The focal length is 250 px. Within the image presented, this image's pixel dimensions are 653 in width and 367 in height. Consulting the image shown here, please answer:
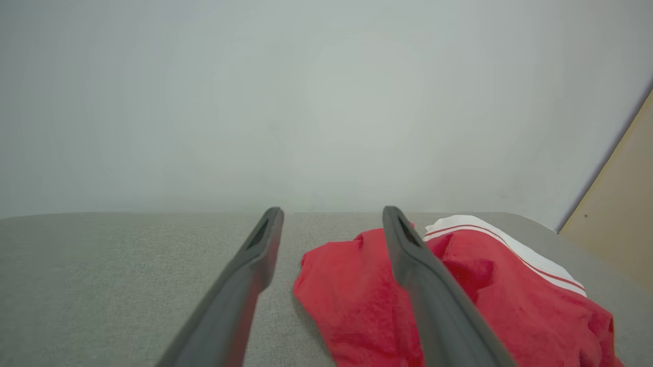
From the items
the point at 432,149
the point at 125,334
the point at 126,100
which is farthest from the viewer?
the point at 432,149

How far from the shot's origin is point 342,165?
2.239 feet

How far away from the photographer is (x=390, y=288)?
19.0cm

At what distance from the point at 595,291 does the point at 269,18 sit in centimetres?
73.8

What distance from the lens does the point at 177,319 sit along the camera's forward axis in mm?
206

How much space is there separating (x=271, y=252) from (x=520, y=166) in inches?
42.81

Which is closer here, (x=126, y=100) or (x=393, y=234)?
(x=393, y=234)

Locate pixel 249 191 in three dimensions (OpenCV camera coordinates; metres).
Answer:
(-0.200, -0.010, 0.639)

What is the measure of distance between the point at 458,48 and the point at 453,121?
0.619 feet

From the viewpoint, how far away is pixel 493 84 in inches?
27.72

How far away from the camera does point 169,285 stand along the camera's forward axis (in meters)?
0.235

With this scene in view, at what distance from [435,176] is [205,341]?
835 mm

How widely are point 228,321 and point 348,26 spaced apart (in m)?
0.625

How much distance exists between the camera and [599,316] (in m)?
0.207

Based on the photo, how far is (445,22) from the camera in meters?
0.589

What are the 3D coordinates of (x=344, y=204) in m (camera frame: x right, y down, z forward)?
(0.049, 0.026, 0.745)

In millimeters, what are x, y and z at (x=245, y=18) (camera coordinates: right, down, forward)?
(-162, -347, 474)

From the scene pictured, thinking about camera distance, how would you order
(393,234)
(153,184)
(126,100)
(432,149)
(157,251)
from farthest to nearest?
(432,149)
(153,184)
(126,100)
(157,251)
(393,234)

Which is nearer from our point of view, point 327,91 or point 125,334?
point 125,334

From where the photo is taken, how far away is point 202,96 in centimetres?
51.1

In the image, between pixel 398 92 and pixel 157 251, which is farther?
pixel 398 92

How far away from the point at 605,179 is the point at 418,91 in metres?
1.043

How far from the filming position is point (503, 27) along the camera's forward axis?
63.6 cm
